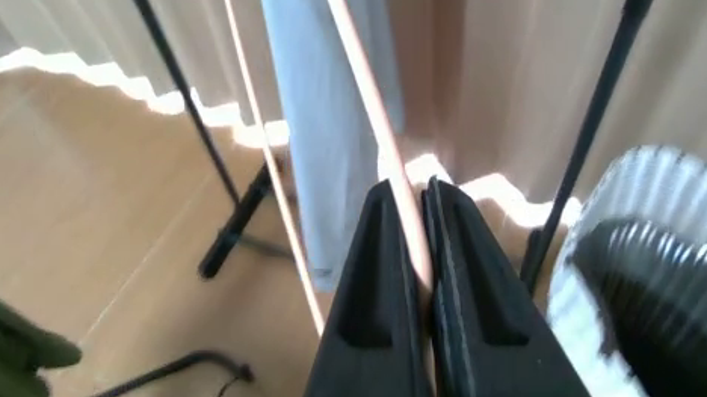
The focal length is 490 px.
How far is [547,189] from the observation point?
1.19 metres

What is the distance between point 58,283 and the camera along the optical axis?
1.23 metres

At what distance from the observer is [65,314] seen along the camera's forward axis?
1.18 m

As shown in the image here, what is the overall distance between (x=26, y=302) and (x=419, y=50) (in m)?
1.10

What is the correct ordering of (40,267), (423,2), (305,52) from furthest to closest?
1. (40,267)
2. (423,2)
3. (305,52)

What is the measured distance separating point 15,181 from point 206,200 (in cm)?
58.0

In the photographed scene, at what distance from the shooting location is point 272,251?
1.20 m

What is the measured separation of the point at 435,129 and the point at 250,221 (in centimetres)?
51.6

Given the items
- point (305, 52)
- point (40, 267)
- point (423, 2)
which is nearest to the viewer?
point (305, 52)

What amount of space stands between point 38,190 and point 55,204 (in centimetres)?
7.9

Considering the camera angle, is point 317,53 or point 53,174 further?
point 53,174

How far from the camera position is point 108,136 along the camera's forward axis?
4.833 feet

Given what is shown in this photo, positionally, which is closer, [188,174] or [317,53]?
[317,53]

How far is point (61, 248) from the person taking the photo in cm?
128.6

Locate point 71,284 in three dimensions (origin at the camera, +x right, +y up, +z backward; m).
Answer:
(-0.684, -0.210, -1.224)

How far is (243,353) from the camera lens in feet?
3.52

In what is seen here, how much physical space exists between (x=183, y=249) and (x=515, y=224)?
81.7cm

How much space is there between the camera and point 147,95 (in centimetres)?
153.5

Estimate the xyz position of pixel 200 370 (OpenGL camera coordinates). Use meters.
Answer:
(-0.331, -0.372, -1.071)

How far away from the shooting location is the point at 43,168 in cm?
144.0

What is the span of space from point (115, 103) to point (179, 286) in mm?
688

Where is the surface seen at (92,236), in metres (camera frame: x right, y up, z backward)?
(-0.667, -0.097, -1.293)

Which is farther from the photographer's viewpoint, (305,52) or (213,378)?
(213,378)
